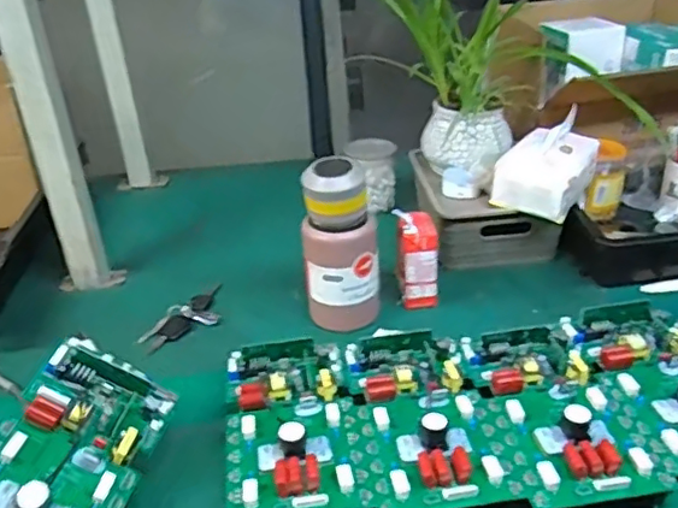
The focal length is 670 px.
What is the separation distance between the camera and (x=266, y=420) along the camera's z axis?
2.115 feet

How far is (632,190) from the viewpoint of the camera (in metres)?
1.018

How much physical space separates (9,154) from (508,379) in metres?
0.832

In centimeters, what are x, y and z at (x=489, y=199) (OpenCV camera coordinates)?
(19.8, -7.2, 88.2)

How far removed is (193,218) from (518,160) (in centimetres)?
53.1

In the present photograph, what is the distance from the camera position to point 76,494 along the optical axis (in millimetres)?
549

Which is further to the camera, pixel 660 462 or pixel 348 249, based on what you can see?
pixel 348 249

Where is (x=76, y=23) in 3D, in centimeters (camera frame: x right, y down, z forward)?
(-42.7, -37.5, 108.5)

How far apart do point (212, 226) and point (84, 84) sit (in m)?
0.342

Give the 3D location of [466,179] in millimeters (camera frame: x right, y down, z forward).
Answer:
(174, -101, 911)

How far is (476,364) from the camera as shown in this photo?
70.4cm

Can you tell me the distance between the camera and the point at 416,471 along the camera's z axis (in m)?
0.581

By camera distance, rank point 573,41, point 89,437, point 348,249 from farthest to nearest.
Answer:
point 573,41, point 348,249, point 89,437

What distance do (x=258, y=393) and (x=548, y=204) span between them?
436mm

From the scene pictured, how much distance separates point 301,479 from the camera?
1.881 feet

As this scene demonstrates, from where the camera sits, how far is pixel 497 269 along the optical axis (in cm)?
92.6

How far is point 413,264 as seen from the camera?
815mm

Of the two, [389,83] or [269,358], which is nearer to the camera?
[269,358]

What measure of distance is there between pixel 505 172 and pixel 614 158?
0.727 ft

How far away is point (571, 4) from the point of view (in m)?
1.185

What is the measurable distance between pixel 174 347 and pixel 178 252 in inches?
9.39

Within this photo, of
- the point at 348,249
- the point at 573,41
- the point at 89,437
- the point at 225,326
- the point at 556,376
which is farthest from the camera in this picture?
the point at 573,41

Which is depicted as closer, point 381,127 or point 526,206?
point 526,206
